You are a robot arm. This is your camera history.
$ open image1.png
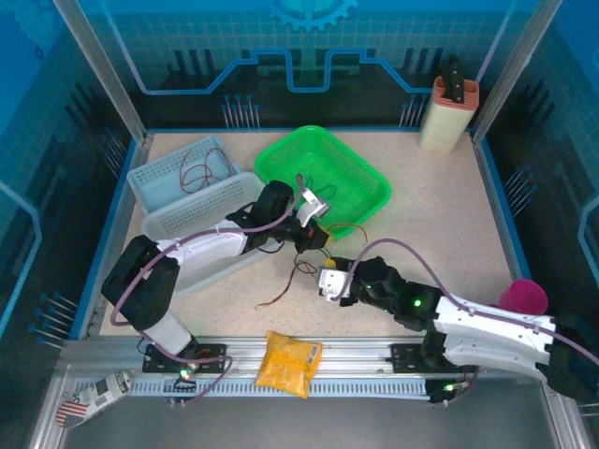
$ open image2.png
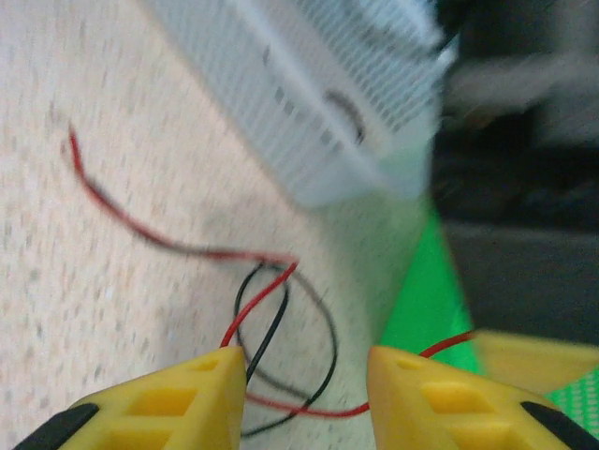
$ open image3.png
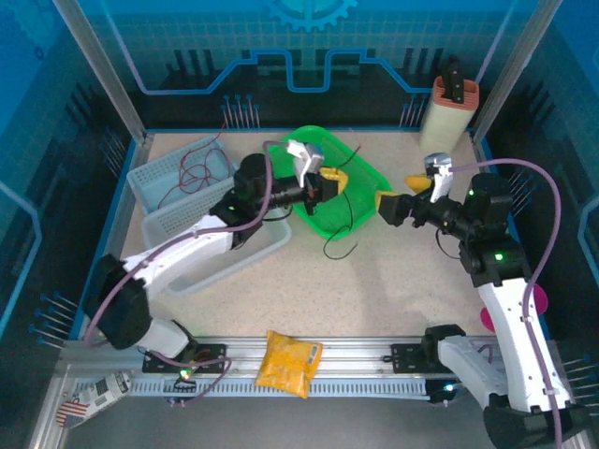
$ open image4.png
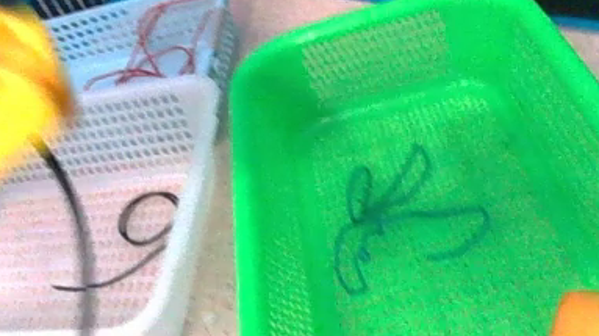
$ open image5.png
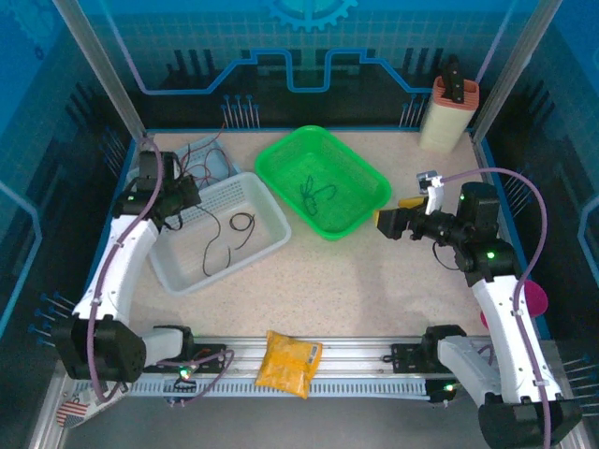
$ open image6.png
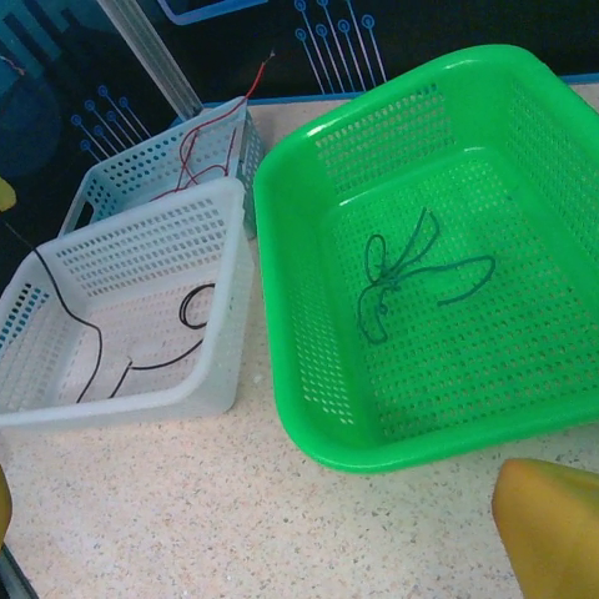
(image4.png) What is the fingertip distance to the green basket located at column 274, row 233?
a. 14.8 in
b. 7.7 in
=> a. 14.8 in
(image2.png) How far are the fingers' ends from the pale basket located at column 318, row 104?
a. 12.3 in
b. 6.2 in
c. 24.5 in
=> b. 6.2 in
